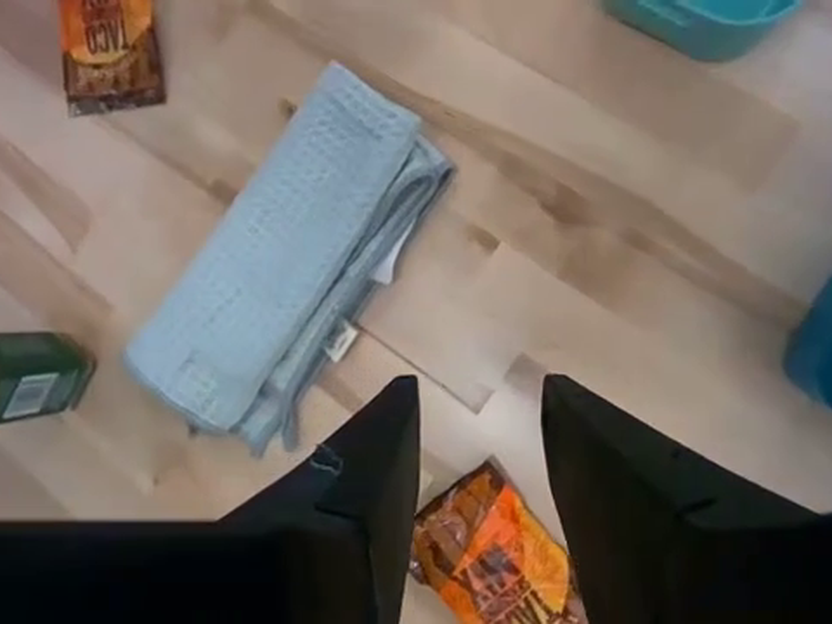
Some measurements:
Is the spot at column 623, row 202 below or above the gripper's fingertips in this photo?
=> above
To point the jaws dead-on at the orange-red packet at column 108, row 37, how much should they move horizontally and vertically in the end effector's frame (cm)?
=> 23.1 cm to the left, 9.5 cm up
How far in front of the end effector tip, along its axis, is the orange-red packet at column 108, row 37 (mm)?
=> about 314 mm
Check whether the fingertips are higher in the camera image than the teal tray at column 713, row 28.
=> no
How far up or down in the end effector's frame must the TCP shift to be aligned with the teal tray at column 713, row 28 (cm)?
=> 8.5 cm up
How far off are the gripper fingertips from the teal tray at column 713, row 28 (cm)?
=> about 22.6 cm
